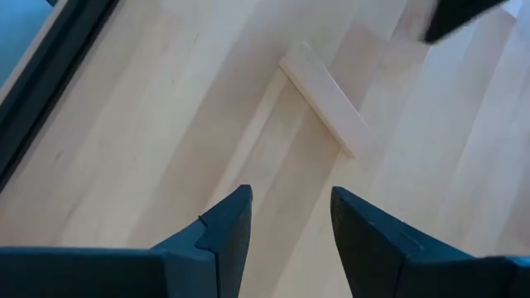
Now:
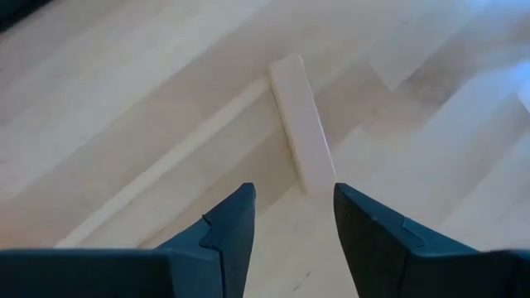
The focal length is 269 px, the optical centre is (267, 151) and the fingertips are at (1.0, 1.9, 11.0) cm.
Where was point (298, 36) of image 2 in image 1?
[294, 23]
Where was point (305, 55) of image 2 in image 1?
[307, 39]
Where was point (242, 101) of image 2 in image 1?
[269, 98]
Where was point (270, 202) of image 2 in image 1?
[326, 173]
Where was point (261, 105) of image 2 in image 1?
[286, 96]
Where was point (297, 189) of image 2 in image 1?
[343, 155]
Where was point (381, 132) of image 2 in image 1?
[392, 79]
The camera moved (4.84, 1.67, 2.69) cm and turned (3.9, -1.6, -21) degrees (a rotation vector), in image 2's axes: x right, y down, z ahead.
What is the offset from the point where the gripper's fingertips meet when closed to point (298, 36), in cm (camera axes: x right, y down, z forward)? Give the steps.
In image 1: (294, 23)
Lens distortion: small
Corrected for the turn = (294, 23) rotated by (-3.9, 1.6, 21) degrees = (341, 63)
Disparity in x = 341 - 298 = 43 px
Pixels from centre = 341 - 267 = 74 px
Depth = (focal length * move right - pixels from centre * move ahead) / disparity = (269 * 4.84 - 74 * 2.69) / 43 = (1301.96 - 199.06) / 43 = 1102.9 / 43 = 25.6 cm
Right of the camera ~ 3.0 cm
Down from the camera ~ -11.1 cm
From the fingertips = (right, down, depth) - fingertips = (3.0, -11.1, 25.6) - (1.0, 1.9, 11.0) = (2.0, -13.0, 14.6) cm
Between the fingers? no
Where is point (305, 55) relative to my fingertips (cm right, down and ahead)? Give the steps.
In image 1: (307, 39)
Lens distortion: small
Corrected for the turn = (307, 39) rotated by (-3.9, 1.6, 21) degrees = (347, 81)
Disparity in x = 347 - 305 = 42 px
Pixels from centre = 347 - 267 = 80 px
Depth = (focal length * move right - pixels from centre * move ahead) / disparity = (269 * 4.84 - 80 * 2.69) / 42 = (1301.96 - 215.2) / 42 = 1086.76 / 42 = 25.9 cm
Right of the camera = (x - centre x) * depth / focal length = (305 - 267) * 25.9 / 269 = 3.7 cm
Down from the camera = (y - centre y) * depth / focal length = (55 - 151) * 25.9 / 269 = -9.2 cm
From the fingertips = (right, down, depth) - fingertips = (3.7, -9.2, 25.9) - (1.0, 1.9, 11.0) = (2.7, -11.1, 14.9) cm
Between the fingers? no
